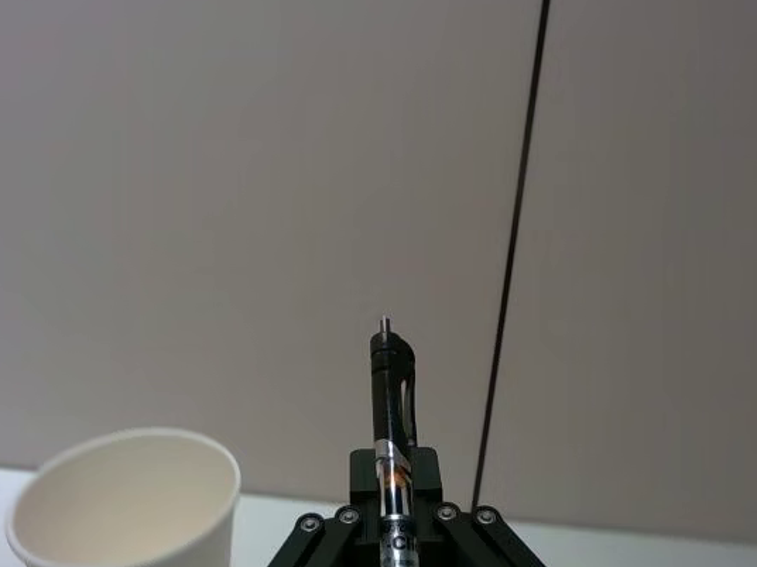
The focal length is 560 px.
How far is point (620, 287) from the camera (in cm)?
30.9
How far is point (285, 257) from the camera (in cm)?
32.8
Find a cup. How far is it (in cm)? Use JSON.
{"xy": [122, 538], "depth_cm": 26.0}
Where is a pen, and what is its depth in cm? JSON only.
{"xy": [386, 398], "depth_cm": 17.1}
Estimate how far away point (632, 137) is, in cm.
27.9
